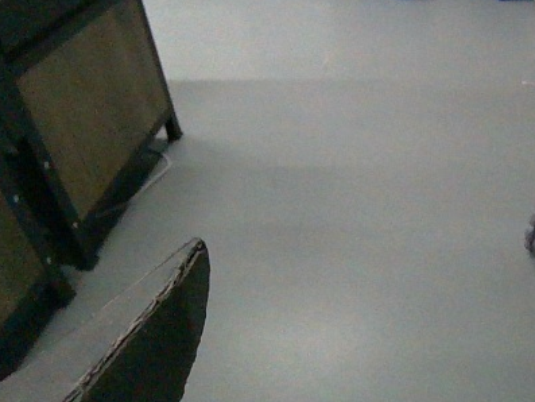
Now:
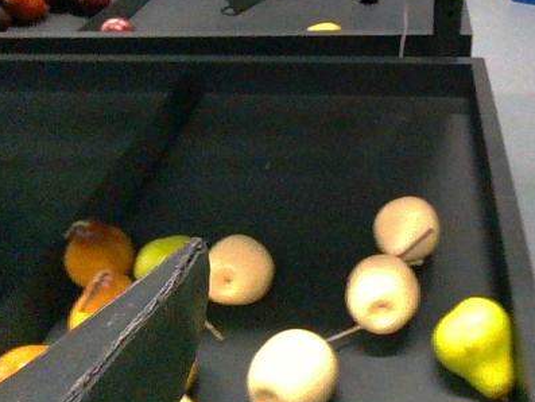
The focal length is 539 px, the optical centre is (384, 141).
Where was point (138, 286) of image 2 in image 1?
on the gripper
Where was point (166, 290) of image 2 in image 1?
on the gripper
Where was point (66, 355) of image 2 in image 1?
on the gripper
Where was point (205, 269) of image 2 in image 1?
on the gripper
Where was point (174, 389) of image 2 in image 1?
on the gripper
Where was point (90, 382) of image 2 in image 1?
on the gripper
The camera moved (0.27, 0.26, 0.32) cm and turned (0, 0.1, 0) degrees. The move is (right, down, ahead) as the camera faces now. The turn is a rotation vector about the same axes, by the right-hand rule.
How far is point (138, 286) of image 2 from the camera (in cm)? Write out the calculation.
In image 1: it moves with the camera, so can't triangulate
Estimated depth: about 8.2 cm
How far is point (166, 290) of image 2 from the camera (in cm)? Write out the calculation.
In image 1: it moves with the camera, so can't triangulate
Estimated depth: about 8.2 cm
